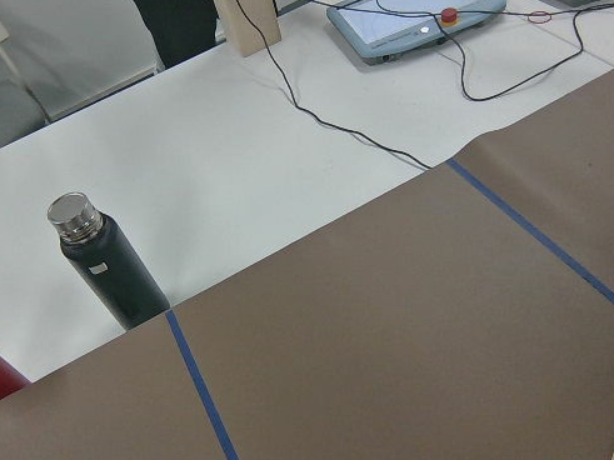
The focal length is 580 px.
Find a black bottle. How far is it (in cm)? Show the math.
Pixel: (94, 241)
Opposite edges: (81, 274), (129, 242)
Apparent size = sqrt((129 - 81)**2 + (274 - 242)**2) = 58 px
True size ~ 6.6 cm
Depth = focal length * true size / apparent size = 580 * 6.6 / 58 = 66.0 cm
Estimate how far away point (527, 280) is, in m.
0.612
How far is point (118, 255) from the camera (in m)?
0.682
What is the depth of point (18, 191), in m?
1.074
